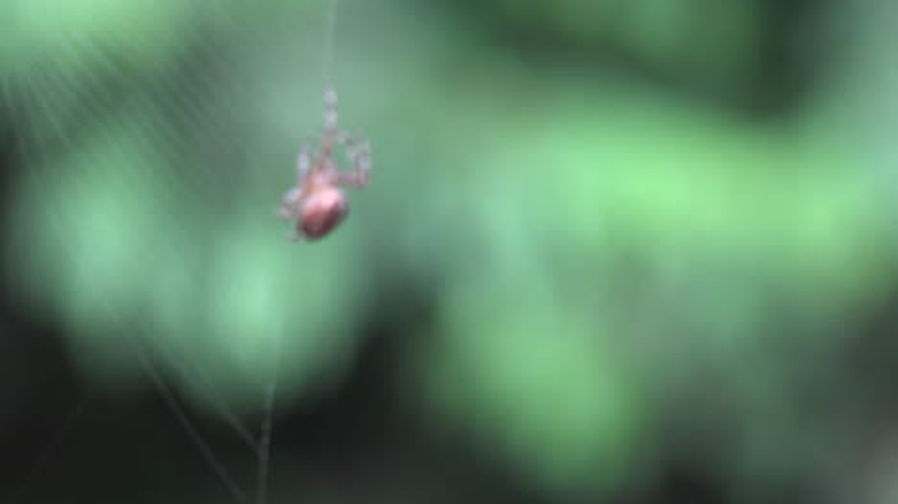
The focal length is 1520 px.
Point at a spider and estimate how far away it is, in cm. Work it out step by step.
Location: (325, 179)
Edges: (304, 238), (336, 94)
Apparent span = sqrt((336 - 304)**2 + (238 - 94)**2) = 148 px
Actual span ~ 1.9 cm
Distance from the camera = focal length * actual span / apparent span = 1520 * 1.9 / 148 = 19.5 cm
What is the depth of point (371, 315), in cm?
21.4
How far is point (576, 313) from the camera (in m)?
0.210
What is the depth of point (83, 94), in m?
0.191
